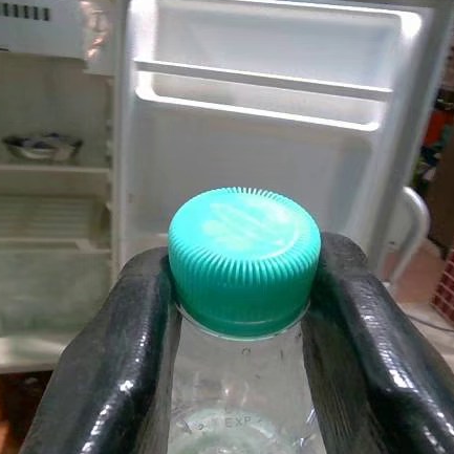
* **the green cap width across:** 3 centimetres
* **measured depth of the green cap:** 8 centimetres
